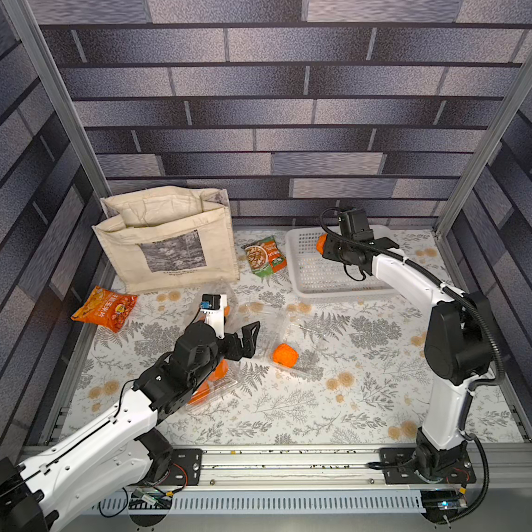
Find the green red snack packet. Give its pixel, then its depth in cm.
(265, 258), 113.4 cm
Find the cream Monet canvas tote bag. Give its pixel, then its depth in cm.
(163, 237), 87.6 cm
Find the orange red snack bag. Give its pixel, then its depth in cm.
(112, 310), 97.3 cm
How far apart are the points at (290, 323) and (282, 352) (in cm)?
13.4
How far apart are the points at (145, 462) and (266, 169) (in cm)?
85.2
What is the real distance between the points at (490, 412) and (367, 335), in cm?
33.6
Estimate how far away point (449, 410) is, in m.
0.589
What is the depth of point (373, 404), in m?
0.849
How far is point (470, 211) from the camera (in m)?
1.114
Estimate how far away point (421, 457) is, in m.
0.675
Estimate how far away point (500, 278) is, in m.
0.963
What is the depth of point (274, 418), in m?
0.825
